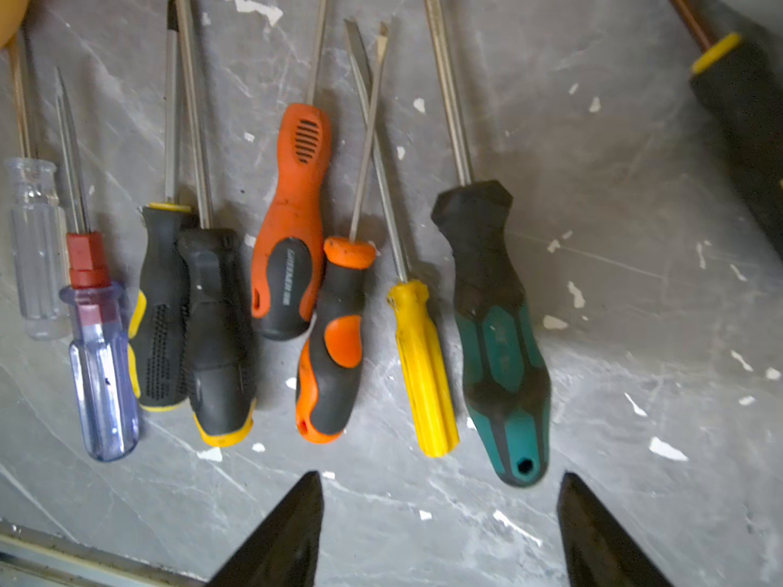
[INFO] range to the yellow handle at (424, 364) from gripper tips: 6 centimetres.
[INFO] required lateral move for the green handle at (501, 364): Right.
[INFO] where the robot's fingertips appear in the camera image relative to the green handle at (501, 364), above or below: Below.
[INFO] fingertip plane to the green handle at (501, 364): 4 centimetres.
